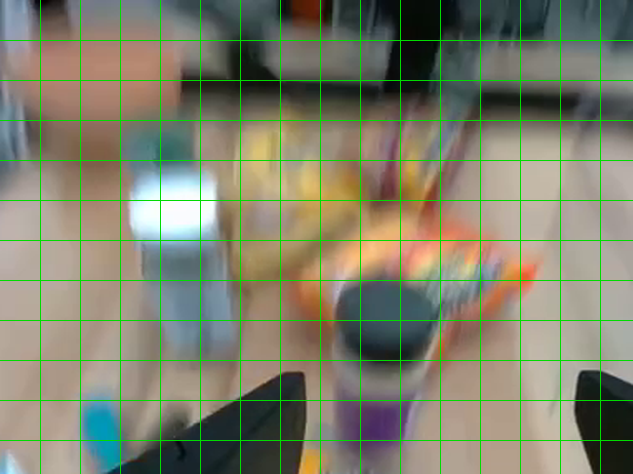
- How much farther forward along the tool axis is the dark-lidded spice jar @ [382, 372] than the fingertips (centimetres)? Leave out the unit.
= 10.9
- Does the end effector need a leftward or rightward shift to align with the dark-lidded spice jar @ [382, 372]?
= left
